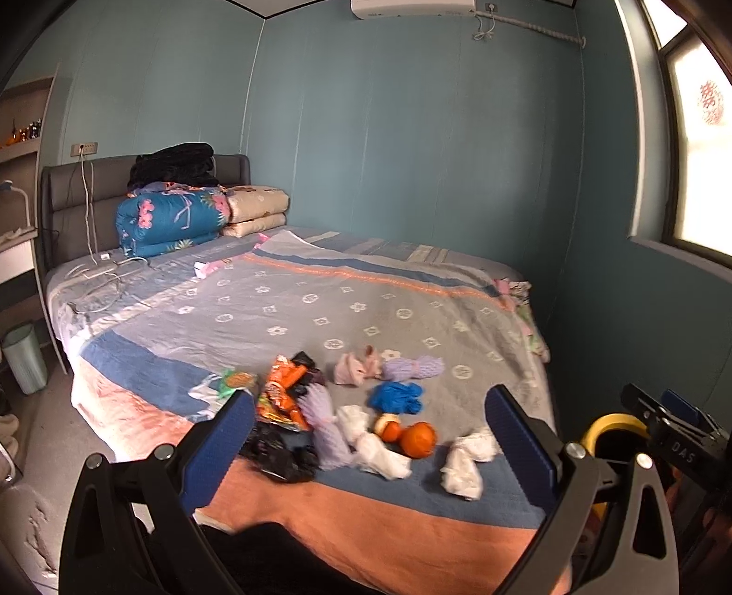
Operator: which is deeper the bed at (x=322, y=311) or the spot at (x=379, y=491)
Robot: the bed at (x=322, y=311)
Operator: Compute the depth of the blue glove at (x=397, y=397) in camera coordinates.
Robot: It's roughly 45.0 cm from the lens.
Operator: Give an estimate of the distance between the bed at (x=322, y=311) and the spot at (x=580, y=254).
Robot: It comes to 140.8 cm.
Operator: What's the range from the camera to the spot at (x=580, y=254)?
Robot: It's 124.9 cm away.
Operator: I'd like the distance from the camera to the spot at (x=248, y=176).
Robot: Roughly 226.6 cm.
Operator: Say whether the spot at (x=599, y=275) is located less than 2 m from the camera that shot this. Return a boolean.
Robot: true
